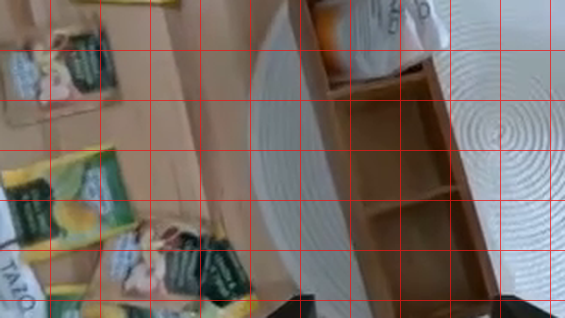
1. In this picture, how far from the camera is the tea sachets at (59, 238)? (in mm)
367 mm
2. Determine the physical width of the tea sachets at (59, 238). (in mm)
75 mm
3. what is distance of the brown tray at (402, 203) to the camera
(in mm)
362 mm
